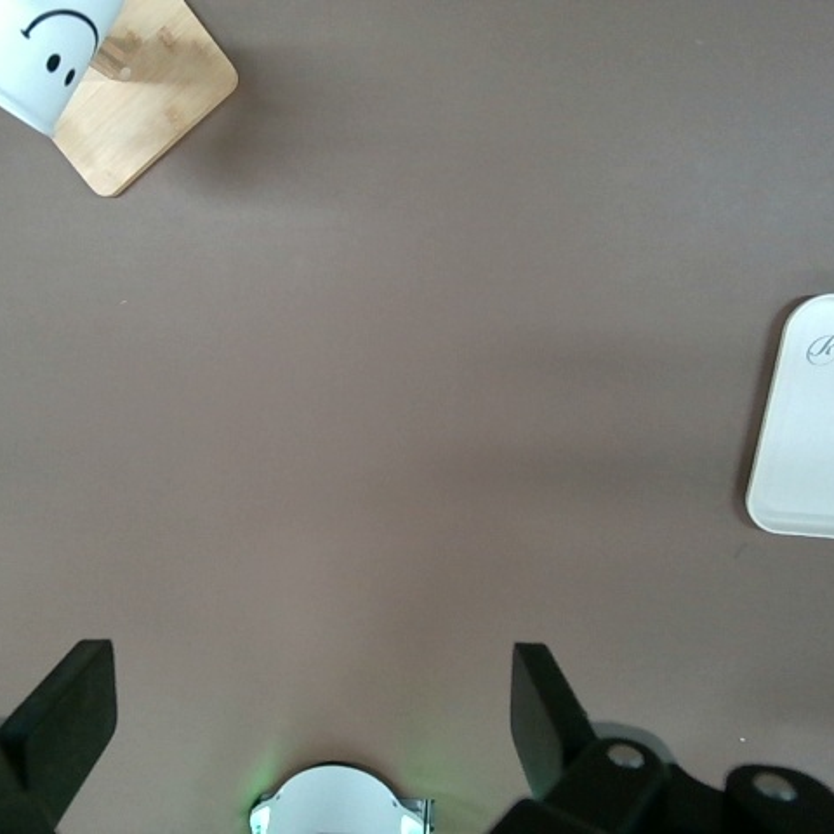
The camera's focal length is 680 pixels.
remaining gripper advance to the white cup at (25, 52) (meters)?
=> 0.169 m.
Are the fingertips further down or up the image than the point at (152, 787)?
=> Up.
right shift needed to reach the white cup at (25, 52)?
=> No.
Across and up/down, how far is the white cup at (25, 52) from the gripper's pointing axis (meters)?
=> Left 0.146 m, up 0.223 m.
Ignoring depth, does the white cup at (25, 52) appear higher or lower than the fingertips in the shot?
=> Higher.
